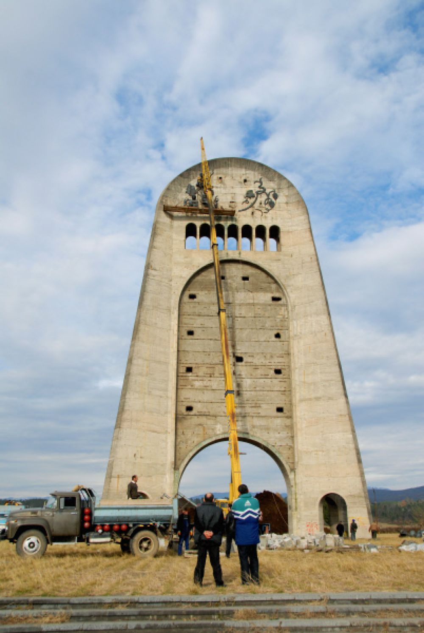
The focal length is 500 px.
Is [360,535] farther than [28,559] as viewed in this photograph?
Yes

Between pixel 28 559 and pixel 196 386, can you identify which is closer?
pixel 28 559

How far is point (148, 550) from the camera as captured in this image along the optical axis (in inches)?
523

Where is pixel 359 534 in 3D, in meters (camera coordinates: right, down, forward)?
(6.66, 9.80, 22.73)

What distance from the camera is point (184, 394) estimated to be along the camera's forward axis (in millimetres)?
25234

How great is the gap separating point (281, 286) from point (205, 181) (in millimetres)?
7546

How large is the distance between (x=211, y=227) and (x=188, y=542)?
56.7 feet

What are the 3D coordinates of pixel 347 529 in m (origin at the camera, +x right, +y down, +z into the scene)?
(6.21, 9.72, 23.03)

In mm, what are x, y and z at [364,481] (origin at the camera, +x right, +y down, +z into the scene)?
(7239, 7853, 23953)

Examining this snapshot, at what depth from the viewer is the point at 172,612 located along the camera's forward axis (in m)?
6.02

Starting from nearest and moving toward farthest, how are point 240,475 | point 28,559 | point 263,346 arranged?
point 28,559, point 240,475, point 263,346

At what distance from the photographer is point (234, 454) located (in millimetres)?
22234

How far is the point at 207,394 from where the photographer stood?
25391 millimetres

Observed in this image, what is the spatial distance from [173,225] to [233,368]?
8928mm

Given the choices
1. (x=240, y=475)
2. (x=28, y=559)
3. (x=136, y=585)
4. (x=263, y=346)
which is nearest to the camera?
(x=136, y=585)

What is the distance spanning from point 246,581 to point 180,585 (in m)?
1.03

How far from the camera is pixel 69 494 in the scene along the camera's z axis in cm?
1347

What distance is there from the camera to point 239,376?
25.9 meters

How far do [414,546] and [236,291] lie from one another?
15.5 meters

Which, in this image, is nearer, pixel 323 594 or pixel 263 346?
pixel 323 594

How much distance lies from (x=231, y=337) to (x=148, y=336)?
4.39m

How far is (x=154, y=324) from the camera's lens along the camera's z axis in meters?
25.8

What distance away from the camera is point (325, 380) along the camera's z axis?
83.2 feet
